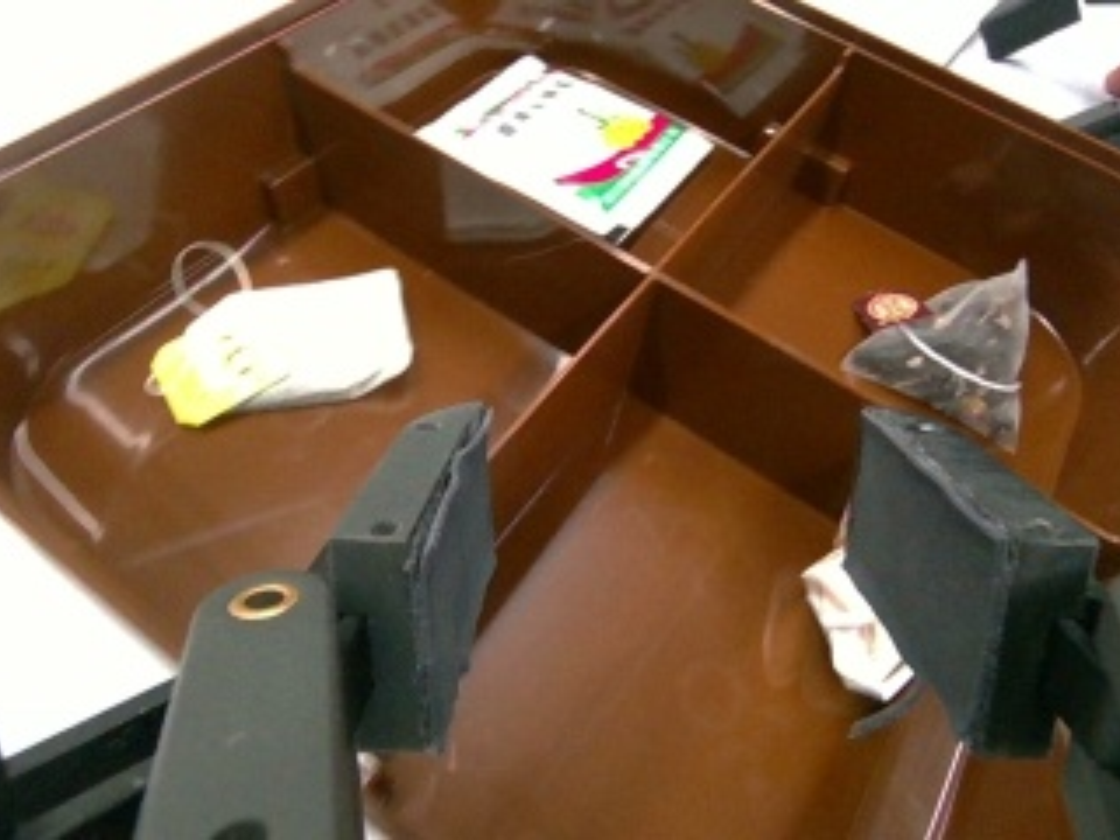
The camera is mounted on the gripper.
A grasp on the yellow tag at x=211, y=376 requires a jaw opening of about 0.024 m.
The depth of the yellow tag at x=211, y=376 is 0.196 m.
